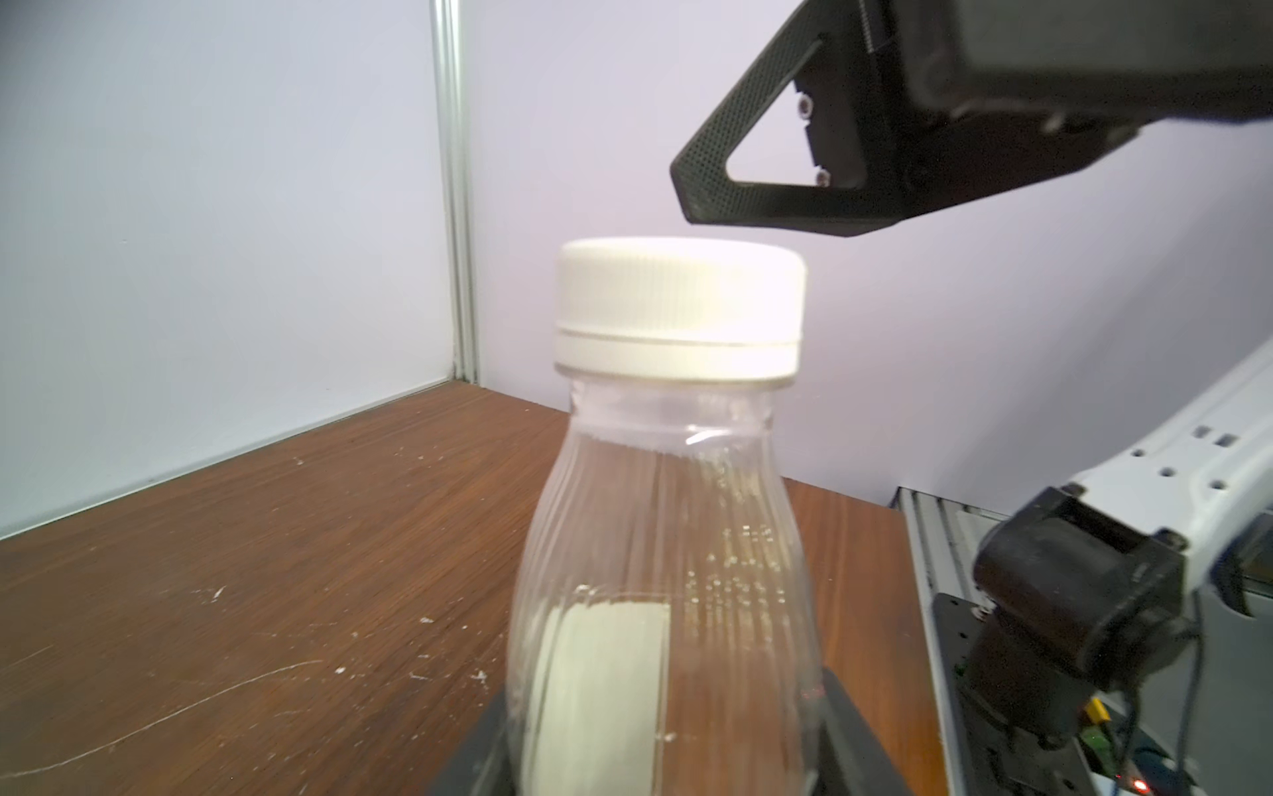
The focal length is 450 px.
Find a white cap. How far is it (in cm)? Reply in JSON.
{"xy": [669, 308], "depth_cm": 5.8}
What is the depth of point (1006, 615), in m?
0.280
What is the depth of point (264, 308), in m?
0.512
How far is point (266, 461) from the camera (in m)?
0.489
